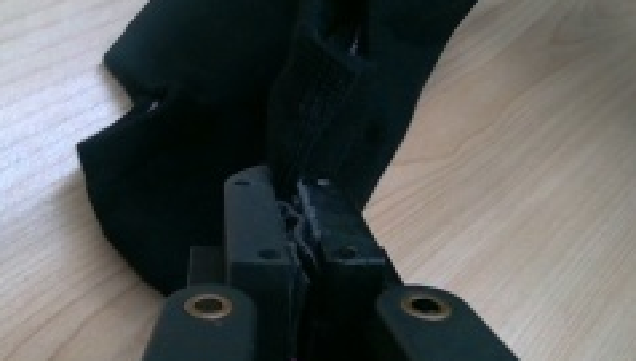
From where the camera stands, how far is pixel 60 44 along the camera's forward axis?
6.26 inches

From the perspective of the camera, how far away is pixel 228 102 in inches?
6.52

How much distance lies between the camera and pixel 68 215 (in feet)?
0.478

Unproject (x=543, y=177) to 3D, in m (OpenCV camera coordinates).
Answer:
(0.091, -0.001, 0.257)

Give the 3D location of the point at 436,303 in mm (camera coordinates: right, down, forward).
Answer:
(15, 16, 78)

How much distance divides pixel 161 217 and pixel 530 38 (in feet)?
0.659

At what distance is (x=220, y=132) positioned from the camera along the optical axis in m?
0.166

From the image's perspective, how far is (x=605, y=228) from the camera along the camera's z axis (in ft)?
0.883

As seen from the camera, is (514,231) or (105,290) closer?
(105,290)

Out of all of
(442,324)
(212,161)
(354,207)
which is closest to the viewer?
(442,324)

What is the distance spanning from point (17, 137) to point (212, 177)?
5.4cm

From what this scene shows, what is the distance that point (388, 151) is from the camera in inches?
5.61

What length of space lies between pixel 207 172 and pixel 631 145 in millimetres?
223

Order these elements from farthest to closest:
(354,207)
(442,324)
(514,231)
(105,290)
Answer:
(514,231) → (105,290) → (354,207) → (442,324)

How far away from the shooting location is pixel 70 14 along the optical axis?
16.3cm

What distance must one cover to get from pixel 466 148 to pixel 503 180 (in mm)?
21

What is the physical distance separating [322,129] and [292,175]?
0.011m

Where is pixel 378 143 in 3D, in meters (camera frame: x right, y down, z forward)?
(0.013, -0.008, 0.138)

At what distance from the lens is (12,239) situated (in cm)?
13.6

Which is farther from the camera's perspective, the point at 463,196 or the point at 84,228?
the point at 463,196

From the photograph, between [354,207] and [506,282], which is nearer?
[354,207]

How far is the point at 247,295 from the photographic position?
79 millimetres

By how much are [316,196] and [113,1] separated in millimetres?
109
